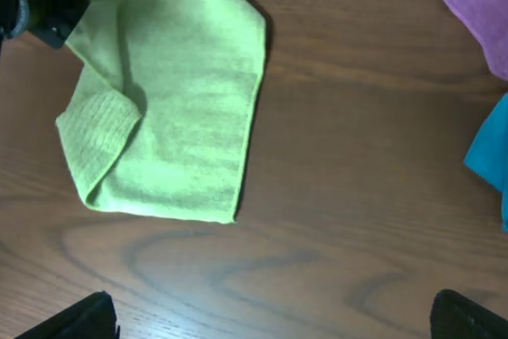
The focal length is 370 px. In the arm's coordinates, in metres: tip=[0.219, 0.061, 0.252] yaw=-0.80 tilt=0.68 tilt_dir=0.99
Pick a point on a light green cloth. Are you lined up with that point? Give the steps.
Light green cloth: at (165, 40)
Going straight down, the gripper lands at: (316, 285)
Gap right in the picture ≈ -0.172 m
Gap up in the picture ≈ 0.280 m
Picture right, in the arm's axes = (cos(yaw), sin(yaw)) = (cos(-0.80), sin(-0.80)) = (0.697, -0.717)
Picture up, in the arm's axes = (-sin(yaw), cos(yaw)) = (0.717, 0.697)
Move = gap right · picture right + gap up · picture up = -0.172 · (0.697, -0.717) + 0.280 · (0.717, 0.697) = (0.081, 0.318) m
New position = tip + move = (0.219, 0.061) + (0.081, 0.318) = (0.300, 0.379) m
Length of the move = √(0.081² + 0.318²) = 0.328 m
Lined up (within 0.02 m)? 0.328 ≥ 0.02, so no
